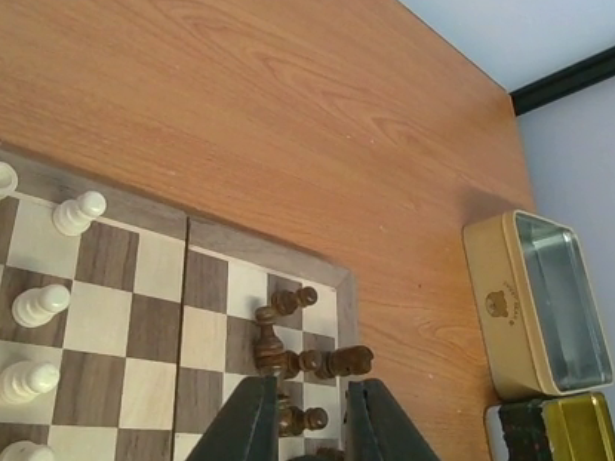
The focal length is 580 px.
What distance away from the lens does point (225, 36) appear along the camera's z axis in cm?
42.3

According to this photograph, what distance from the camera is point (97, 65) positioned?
0.33 meters

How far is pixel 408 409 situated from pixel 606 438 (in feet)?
0.96

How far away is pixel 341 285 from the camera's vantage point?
15.72 inches

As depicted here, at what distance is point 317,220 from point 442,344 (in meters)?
0.17

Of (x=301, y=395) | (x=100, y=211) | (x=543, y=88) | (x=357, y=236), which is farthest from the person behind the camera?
(x=543, y=88)

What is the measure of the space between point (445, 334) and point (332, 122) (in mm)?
214

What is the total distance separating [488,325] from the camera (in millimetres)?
571

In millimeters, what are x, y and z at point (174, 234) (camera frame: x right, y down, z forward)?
(-70, 2, 307)

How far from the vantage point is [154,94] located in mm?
359

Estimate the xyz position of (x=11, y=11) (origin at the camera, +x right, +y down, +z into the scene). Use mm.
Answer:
(-158, -117, 302)

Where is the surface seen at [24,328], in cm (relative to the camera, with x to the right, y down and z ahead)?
(-11.6, 4.0, 23.9)

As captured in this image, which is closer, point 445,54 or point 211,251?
point 211,251

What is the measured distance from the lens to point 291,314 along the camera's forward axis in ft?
1.17

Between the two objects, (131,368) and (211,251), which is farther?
(211,251)

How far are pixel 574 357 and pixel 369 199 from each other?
0.36m

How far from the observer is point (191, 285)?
30.6 centimetres

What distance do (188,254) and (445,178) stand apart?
0.38 m

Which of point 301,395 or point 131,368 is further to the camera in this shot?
point 301,395

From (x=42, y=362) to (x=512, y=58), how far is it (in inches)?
30.34

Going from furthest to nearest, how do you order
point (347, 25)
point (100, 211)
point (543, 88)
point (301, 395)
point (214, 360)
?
point (543, 88) → point (347, 25) → point (301, 395) → point (214, 360) → point (100, 211)

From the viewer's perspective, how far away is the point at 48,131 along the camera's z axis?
298 millimetres

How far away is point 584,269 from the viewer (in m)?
0.69
